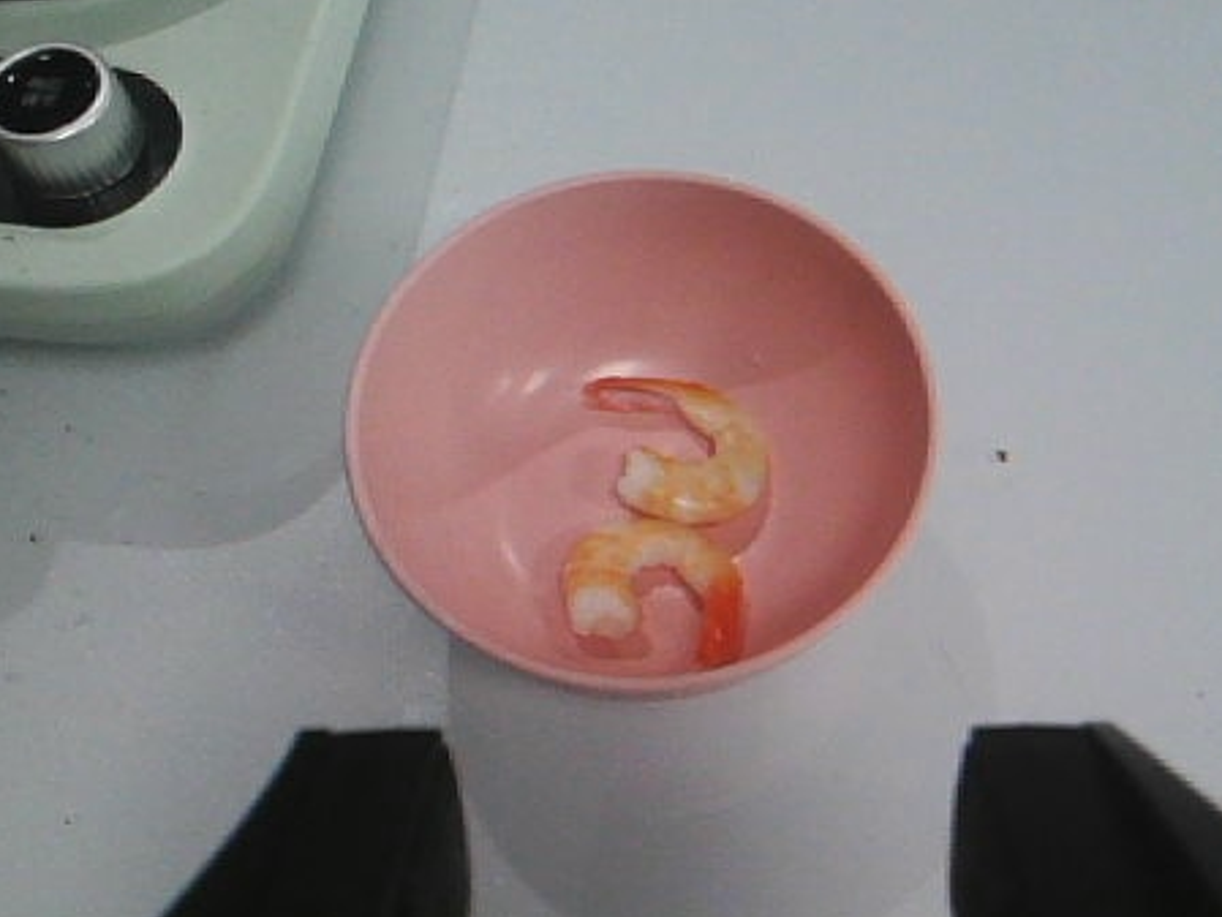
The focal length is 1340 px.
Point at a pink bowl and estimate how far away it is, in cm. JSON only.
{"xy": [635, 273], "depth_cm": 35.0}
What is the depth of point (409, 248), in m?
0.398
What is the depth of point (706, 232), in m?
0.342
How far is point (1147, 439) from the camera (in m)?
0.369
